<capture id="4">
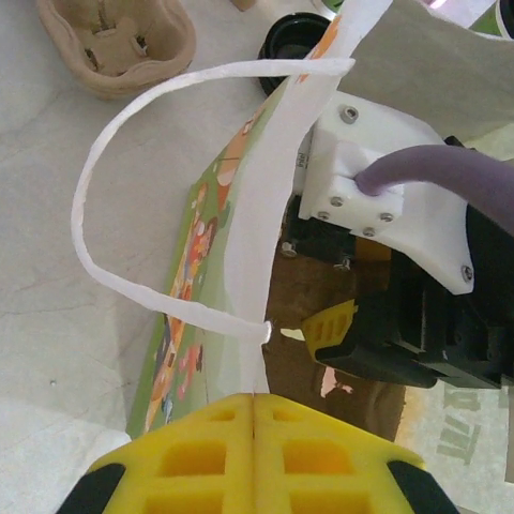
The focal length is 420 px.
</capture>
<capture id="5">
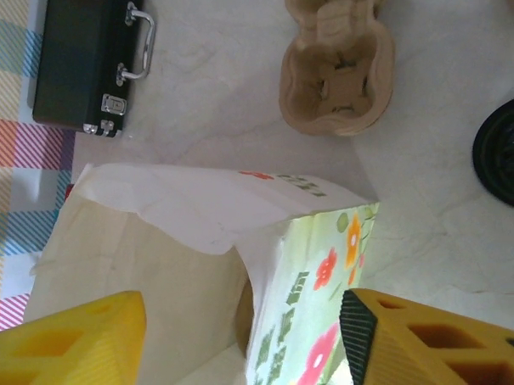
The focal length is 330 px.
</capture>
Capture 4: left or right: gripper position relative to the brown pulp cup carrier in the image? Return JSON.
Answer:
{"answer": "right"}
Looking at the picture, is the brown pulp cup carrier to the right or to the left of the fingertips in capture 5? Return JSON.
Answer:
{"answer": "right"}
